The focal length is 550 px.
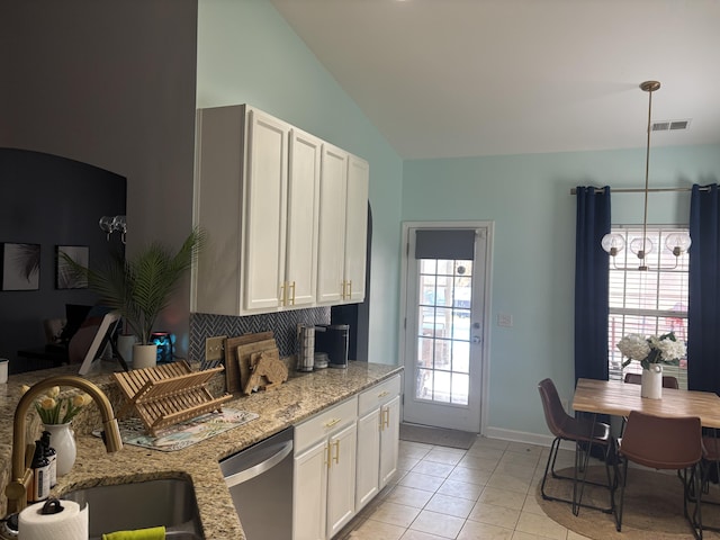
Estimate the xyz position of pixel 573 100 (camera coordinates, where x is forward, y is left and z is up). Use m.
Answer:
(4.06, -1.57, 1.25)

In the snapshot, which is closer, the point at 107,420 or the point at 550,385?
the point at 107,420

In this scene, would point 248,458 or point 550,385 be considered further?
point 550,385

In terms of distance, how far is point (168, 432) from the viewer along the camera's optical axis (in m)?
2.28

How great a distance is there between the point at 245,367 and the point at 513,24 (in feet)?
8.26

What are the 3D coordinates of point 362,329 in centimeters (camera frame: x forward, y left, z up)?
(486, -2, -52)

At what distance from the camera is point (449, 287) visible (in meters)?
5.45

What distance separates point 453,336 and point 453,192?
1410 mm

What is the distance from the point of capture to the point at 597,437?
13.1ft

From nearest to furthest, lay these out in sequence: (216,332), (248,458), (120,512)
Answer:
1. (120,512)
2. (248,458)
3. (216,332)

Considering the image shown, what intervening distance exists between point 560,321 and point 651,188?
1.36 metres

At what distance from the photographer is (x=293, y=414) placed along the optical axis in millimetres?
2656

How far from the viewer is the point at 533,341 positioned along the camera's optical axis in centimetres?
508

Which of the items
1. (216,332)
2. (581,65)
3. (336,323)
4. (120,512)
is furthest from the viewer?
(336,323)

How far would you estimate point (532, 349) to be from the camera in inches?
200

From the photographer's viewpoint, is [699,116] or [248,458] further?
[699,116]

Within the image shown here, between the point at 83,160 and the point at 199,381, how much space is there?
1.49 m

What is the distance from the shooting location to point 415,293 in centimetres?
555

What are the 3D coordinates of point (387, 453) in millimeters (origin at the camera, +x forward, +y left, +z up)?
(3805, -190, -1268)

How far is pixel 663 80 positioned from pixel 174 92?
305cm

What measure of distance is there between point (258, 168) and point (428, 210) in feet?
9.75

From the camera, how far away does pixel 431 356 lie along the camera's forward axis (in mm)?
5539

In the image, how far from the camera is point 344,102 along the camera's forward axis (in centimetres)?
429
